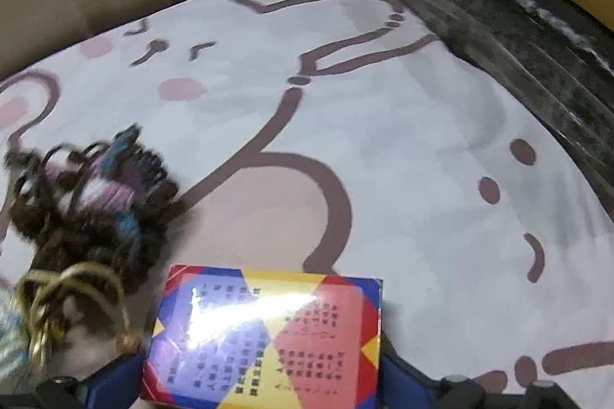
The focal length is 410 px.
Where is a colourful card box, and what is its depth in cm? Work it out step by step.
Pixel: (267, 346)
Opposite edges: (152, 338), (378, 355)
Size in the image = √((378 − 152)² + (355 − 338)²) = 227 px
True size ≈ 7.6 cm
Distance = focal length × true size / size in the image = 410 × 7.6 / 227 = 13.7 cm
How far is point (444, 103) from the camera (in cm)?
22.5
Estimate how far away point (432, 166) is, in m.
0.20
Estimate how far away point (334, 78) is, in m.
0.25
